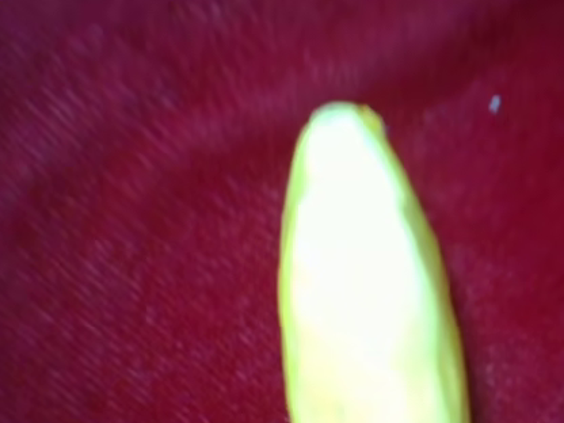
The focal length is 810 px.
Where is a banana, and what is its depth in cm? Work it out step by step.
Pixel: (373, 372)
Endpoints: (285, 377), (463, 360)
Size in pixels = √((463 - 285)² + (377 - 360)²) = 179 px
Physical size ≈ 3.3 cm
Distance from the camera = focal length · physical size / size in pixels = 810 · 3.3 / 179 = 14.9 cm
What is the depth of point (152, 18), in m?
0.17
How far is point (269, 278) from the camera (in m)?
0.18
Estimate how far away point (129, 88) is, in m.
0.17
